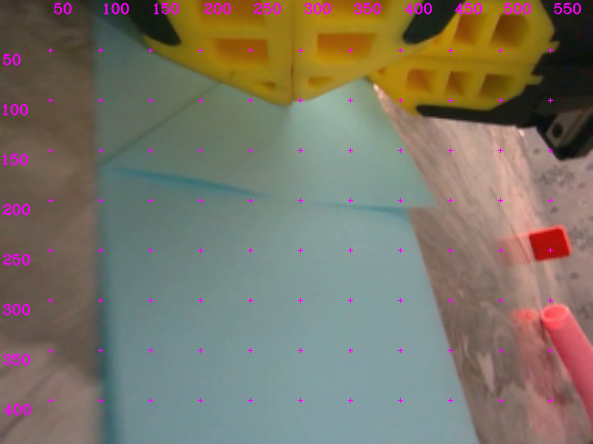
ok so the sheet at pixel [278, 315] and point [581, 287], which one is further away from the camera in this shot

Point [581, 287], I'd say.

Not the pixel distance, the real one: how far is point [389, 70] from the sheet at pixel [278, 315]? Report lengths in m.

approx 0.097 m

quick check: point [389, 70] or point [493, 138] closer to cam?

Closer: point [389, 70]

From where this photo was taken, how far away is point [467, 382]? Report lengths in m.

0.140 m, roughly.

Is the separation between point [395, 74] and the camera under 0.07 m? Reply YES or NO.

NO

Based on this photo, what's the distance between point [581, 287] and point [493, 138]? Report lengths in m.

Looks like 0.377 m.

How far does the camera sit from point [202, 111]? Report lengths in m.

That's 0.071 m.

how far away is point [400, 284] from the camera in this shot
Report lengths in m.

0.115 m.

